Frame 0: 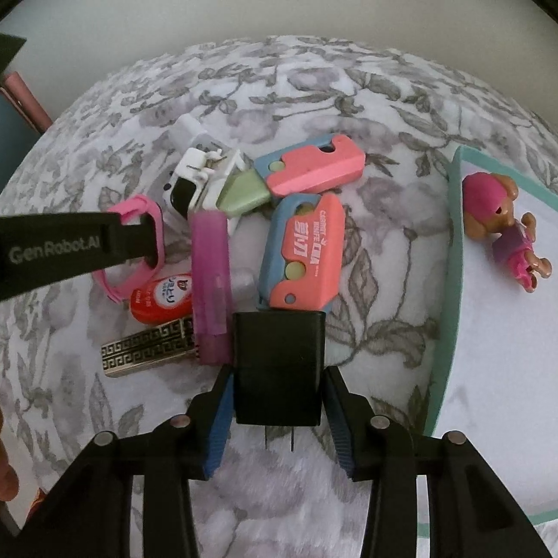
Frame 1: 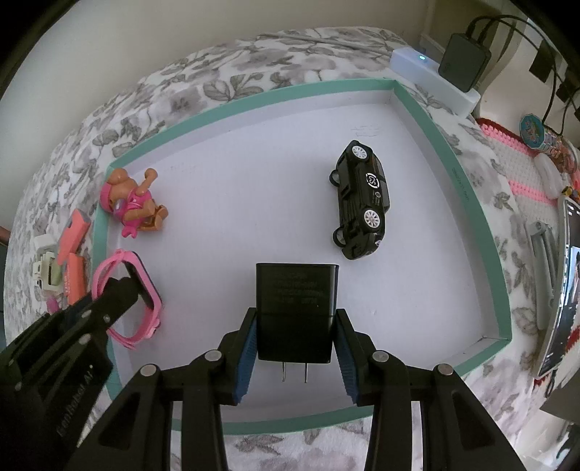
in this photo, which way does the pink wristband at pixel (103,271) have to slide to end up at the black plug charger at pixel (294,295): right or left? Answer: Right
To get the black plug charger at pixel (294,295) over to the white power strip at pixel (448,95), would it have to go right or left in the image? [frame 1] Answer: Right
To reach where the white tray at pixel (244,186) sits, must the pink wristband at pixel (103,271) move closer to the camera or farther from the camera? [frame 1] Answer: Farther
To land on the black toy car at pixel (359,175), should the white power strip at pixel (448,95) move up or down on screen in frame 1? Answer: Down
